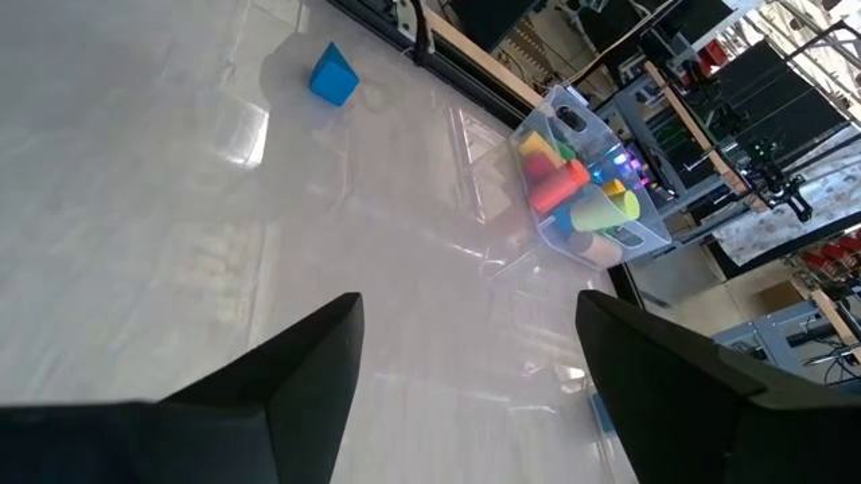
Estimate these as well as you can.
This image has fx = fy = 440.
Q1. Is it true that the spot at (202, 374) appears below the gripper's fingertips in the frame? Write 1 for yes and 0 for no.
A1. 1

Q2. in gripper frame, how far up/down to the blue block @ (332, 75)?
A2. up by 5.7 centimeters

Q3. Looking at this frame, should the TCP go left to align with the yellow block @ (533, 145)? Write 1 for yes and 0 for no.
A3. 0

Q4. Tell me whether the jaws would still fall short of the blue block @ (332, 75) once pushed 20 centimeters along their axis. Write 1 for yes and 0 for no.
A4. 1

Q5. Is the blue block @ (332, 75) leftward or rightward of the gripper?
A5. left

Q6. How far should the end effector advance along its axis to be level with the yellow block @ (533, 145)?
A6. about 42.1 centimeters

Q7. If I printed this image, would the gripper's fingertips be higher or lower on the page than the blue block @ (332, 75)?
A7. lower

